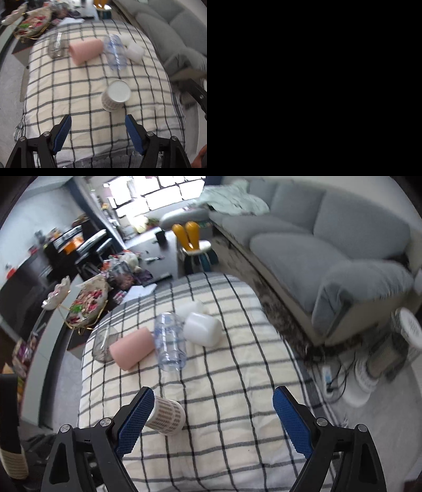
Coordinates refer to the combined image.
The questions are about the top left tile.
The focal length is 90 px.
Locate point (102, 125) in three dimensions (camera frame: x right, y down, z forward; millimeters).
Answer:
(-1, 118, 246)

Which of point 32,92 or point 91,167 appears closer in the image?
point 91,167

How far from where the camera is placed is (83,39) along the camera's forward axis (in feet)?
1.167

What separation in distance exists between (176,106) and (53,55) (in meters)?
0.538

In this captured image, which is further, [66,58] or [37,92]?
[66,58]

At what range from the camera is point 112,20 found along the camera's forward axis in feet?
1.449

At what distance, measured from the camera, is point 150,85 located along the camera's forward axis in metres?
0.318

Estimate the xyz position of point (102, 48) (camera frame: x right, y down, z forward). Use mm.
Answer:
(-1, -125, 301)

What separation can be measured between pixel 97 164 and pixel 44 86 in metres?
0.308

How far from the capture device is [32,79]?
10.49 inches

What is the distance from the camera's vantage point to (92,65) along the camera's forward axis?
31.4cm

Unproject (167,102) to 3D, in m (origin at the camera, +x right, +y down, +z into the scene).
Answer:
(0.265, 0.067, 0.302)

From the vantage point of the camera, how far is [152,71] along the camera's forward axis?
341mm

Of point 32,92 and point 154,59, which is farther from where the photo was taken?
point 154,59

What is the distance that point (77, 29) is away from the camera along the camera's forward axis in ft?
1.243

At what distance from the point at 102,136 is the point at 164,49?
76.2 centimetres

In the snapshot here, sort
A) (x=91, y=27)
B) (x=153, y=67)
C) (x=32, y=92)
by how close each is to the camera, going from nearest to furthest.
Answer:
(x=32, y=92), (x=153, y=67), (x=91, y=27)

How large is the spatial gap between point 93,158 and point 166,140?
0.241 m

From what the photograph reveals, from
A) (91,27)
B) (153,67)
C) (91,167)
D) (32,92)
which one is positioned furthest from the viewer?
(91,27)

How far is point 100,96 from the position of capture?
277 millimetres

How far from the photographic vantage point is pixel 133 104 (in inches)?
11.05

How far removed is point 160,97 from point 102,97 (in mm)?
228

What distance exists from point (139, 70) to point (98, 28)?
0.905 ft
